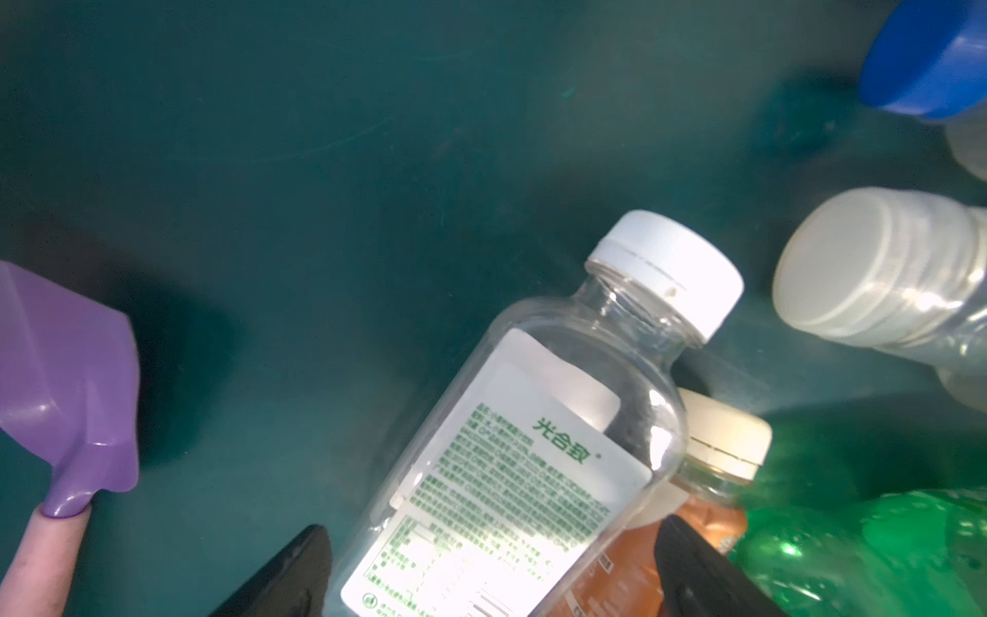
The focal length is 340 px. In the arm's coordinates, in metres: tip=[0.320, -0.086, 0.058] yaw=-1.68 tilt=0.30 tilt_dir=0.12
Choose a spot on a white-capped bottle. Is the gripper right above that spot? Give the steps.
White-capped bottle: pixel (532, 459)
Going straight down, the gripper lands at: (485, 519)
Error right in the picture: about 0.013 m
Error up in the picture: about 0.018 m
Picture right, in the arm's axes = (cos(yaw), sin(yaw)) = (cos(-1.68), sin(-1.68)) = (-0.109, -0.994)
Picture up, in the arm's axes = (-sin(yaw), cos(yaw)) = (0.994, -0.109)
Move = error right * picture right + error up * picture up = 0.013 * (-0.109, -0.994) + 0.018 * (0.994, -0.109) = (0.016, -0.015) m
Target = tip + move = (0.320, -0.086) + (0.016, -0.015) = (0.336, -0.101) m
Length of the move = sqrt(0.016^2 + (-0.015)^2) = 0.022 m
Lined up (within 0.02 m)? 0.022 >= 0.02, so no
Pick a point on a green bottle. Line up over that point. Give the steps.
Green bottle: pixel (892, 556)
Going straight down, the gripper lands at: (485, 519)
Error right in the picture: about 0.137 m
Error up in the picture: about -0.022 m
Picture right, in the arm's axes = (cos(yaw), sin(yaw)) = (cos(-1.68), sin(-1.68)) = (-0.109, -0.994)
Picture up, in the arm's axes = (-sin(yaw), cos(yaw)) = (0.994, -0.109)
Move = error right * picture right + error up * picture up = 0.137 * (-0.109, -0.994) + (-0.022) * (0.994, -0.109) = (-0.037, -0.134) m
Target = tip + move = (0.320, -0.086) + (-0.037, -0.134) = (0.283, -0.220) m
Length of the move = sqrt((-0.037)^2 + (-0.134)^2) = 0.139 m
Lined up before moving (within 0.02 m)? 0.139 >= 0.02, so no
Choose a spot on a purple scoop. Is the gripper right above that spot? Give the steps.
Purple scoop: pixel (77, 442)
Going straight down, the gripper lands at: (485, 519)
Error right in the picture: about -0.171 m
Error up in the picture: about 0.002 m
Picture right, in the arm's axes = (cos(yaw), sin(yaw)) = (cos(-1.68), sin(-1.68)) = (-0.109, -0.994)
Picture up, in the arm's axes = (-sin(yaw), cos(yaw)) = (0.994, -0.109)
Move = error right * picture right + error up * picture up = -0.171 * (-0.109, -0.994) + 0.002 * (0.994, -0.109) = (0.021, 0.170) m
Target = tip + move = (0.320, -0.086) + (0.021, 0.170) = (0.341, 0.084) m
Length of the move = sqrt(0.021^2 + 0.170^2) = 0.171 m
Lined up (within 0.02 m)? 0.171 >= 0.02, so no
